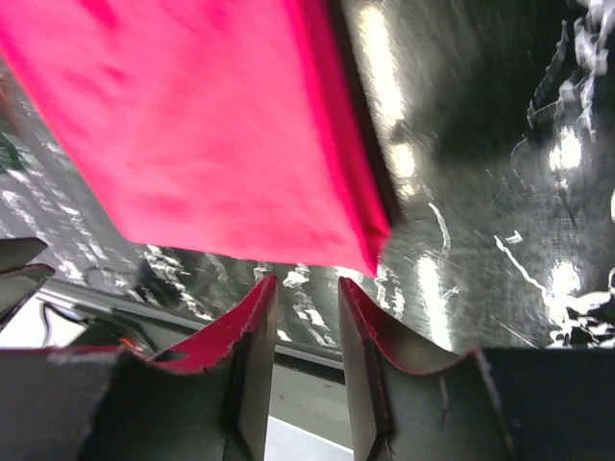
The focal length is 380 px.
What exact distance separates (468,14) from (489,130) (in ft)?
0.13

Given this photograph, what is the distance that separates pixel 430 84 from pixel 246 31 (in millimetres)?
75

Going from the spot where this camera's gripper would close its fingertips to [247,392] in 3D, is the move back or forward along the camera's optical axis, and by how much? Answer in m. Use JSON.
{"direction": "back", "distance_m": 0.069}

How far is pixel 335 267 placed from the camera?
234 mm

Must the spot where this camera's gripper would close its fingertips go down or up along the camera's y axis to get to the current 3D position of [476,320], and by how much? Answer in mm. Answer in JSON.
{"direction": "down", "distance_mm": 27}

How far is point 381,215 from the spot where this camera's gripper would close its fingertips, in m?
0.05

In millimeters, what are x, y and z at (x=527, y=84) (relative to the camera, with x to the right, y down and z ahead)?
(73, -51, 126)

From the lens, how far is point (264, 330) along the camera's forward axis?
0.11 metres

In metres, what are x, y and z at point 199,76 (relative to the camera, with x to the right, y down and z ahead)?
(-0.052, -0.074, 0.175)

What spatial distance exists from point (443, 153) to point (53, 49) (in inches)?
8.89

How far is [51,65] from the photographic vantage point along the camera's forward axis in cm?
22.6

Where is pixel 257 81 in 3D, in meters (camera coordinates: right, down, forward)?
(-0.023, -0.065, 0.160)

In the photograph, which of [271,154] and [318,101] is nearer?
[318,101]

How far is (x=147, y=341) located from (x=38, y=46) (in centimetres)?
40.5

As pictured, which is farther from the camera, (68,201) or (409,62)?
(68,201)

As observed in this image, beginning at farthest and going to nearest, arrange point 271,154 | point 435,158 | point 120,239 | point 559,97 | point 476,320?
point 120,239 → point 476,320 → point 271,154 → point 435,158 → point 559,97

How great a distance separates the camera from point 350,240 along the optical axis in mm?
176

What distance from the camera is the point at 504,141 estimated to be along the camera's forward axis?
0.14 meters

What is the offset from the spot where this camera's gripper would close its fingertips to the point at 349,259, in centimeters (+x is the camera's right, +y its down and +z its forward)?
(2.0, -0.7, 3.7)

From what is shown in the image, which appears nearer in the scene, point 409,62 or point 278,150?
point 409,62

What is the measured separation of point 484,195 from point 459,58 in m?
0.06

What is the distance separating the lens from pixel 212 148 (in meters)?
0.20

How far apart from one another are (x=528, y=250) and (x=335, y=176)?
9.0 cm

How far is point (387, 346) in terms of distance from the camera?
0.08 metres

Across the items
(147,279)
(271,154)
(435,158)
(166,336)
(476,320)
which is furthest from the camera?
(166,336)

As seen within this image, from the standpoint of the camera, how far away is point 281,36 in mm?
140

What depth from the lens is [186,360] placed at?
2.72 inches
